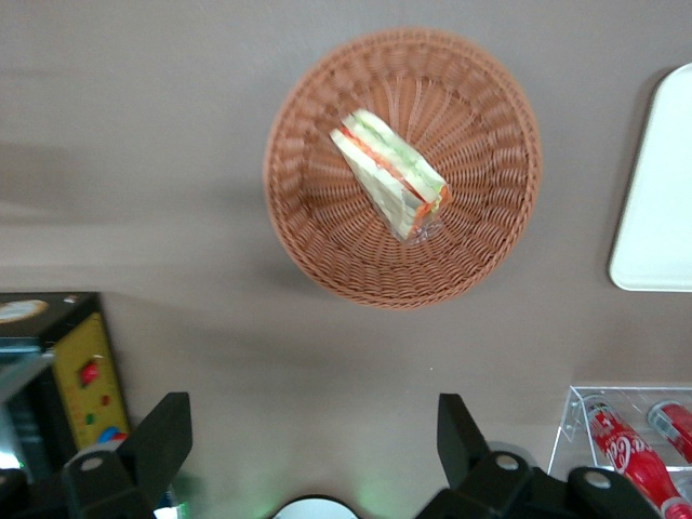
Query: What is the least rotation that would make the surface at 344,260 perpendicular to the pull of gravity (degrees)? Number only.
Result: 60
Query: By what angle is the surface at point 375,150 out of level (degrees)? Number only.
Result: 50
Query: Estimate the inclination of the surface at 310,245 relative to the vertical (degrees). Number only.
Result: 28
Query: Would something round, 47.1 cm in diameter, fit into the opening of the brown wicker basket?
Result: Nope
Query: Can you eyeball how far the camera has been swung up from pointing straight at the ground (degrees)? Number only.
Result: 19
